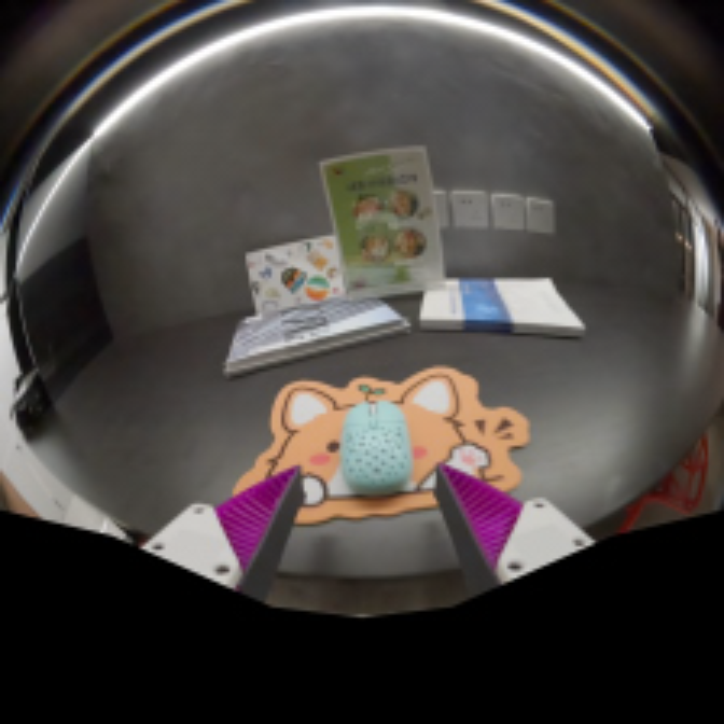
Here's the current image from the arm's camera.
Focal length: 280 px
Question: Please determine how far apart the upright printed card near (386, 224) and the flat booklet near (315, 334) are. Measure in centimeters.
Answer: That's roughly 26.7 centimeters.

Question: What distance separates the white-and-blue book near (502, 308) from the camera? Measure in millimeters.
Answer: 448 millimeters, roughly.

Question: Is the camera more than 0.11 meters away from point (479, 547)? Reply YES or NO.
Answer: NO

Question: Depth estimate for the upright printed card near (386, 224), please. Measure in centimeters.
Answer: About 51.9 centimeters.

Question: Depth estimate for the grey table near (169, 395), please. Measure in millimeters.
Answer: Roughly 376 millimeters.

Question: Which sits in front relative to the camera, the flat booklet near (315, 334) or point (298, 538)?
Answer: Closer: point (298, 538)

